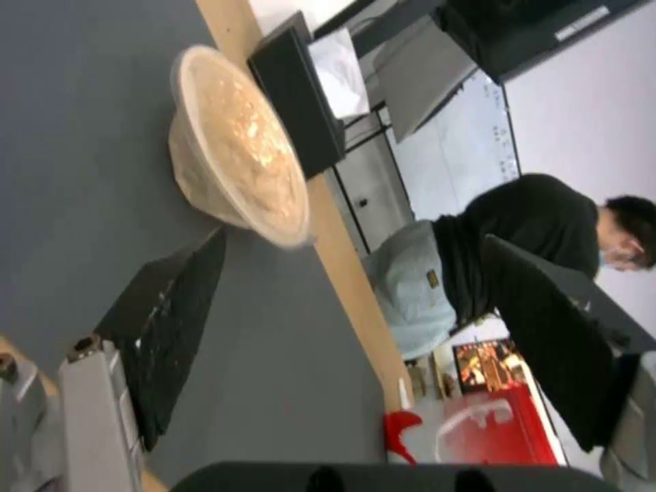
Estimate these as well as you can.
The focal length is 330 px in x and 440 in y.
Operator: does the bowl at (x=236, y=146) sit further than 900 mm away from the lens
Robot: No
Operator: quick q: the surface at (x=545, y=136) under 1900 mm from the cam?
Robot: No
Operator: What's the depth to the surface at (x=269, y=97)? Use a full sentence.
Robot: Seen from the camera, the surface at (x=269, y=97) lies at a depth of 574 mm.
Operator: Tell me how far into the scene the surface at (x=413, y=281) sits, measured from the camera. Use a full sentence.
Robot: The surface at (x=413, y=281) appears at a camera distance of 1272 mm.
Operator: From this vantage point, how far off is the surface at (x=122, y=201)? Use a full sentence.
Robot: The estimated depth of the surface at (x=122, y=201) from the camera is 261 mm.
